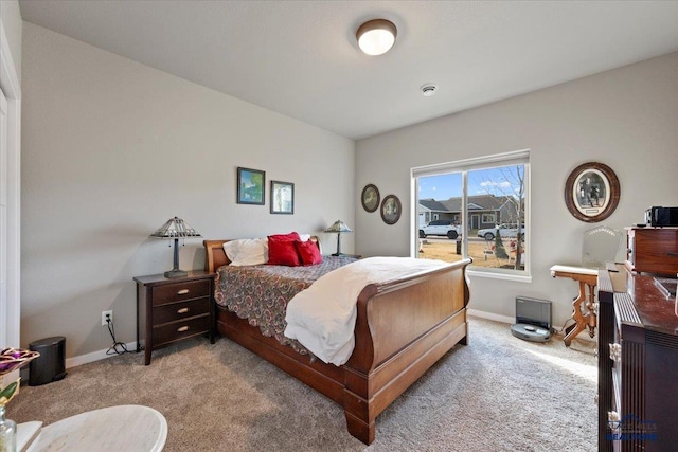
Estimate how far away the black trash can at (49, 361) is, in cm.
205.3
